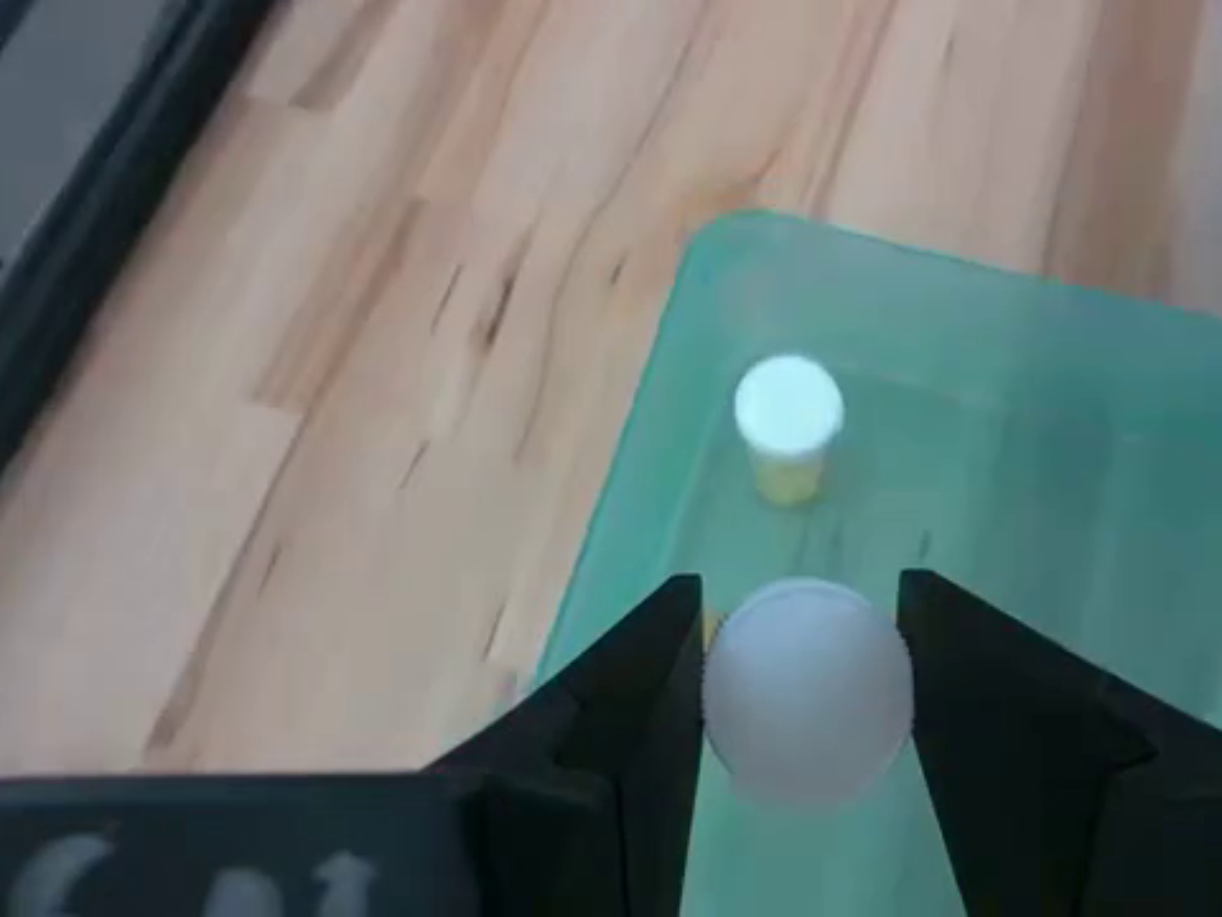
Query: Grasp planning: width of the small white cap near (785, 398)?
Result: 1.0 inches.
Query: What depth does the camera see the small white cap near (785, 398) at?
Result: 8.1 inches.
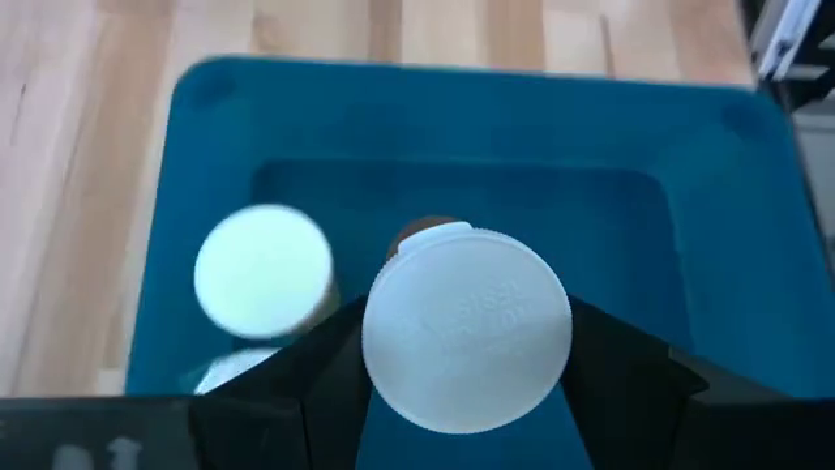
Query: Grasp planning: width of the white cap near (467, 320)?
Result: 1.7 inches.
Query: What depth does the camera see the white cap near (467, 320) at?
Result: 3.4 inches.
